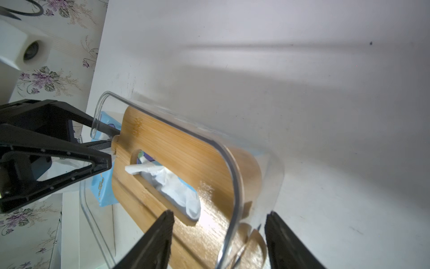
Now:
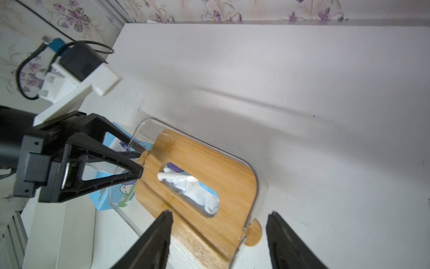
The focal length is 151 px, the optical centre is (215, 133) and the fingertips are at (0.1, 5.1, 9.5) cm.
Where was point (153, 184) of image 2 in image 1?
[125, 179]
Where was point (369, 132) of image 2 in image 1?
out of view
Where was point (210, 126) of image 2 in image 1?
[205, 94]
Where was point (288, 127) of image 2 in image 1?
[318, 74]
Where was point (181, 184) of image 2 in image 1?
[160, 176]
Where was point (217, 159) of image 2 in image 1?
[191, 142]
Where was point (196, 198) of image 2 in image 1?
[176, 197]
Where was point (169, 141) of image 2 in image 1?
[136, 120]
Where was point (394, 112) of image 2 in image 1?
out of view
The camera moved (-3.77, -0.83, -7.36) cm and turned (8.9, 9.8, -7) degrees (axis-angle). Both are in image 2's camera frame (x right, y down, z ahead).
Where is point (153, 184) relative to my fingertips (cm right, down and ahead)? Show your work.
Match in image 1: (125, 179)
Lens distortion: small
Without the rotation = (125, 179) rotated by (-8.9, -9.8, 7) degrees = (70, 199)
Shift in x = 70 − 153 = -83 px
Pixels from centre = 70 − 215 = -145 px
Depth = (focal length × move right − pixels from centre × move ahead) ÷ shift = (151 × (-3.77) − (-145) × (-7.36)) ÷ (-83) = (-569.27 − 1067.2) ÷ (-83) = -1636.47 ÷ (-83) = 19.7 cm
Right of the camera ≈ -8.3 cm
Down from the camera ≈ 6.2 cm
Offset = (right, down, depth) − fingertips = (-8.3, 6.2, 19.7) − (0.1, 5.1, 9.5) = (-8.4, 1.1, 10.2) cm
Is that point where the fingertips would close? no
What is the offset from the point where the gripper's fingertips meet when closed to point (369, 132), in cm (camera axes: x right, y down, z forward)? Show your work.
Match in image 1: out of view, so can't triangulate
Depth ≈ 19.7 cm
Right of the camera = (x − centre x) × depth ÷ focal length = (369 − 215) × 19.7 ÷ 151 = 20.1 cm
Down from the camera = (y − centre y) × depth ÷ focal length = (132 − 133) × 19.7 ÷ 151 = -0.1 cm
Offset = (right, down, depth) − fingertips = (20.1, -0.1, 19.7) − (0.1, 5.1, 9.5) = (20.0, -5.2, 10.2) cm
Is that point where the fingertips would close? no
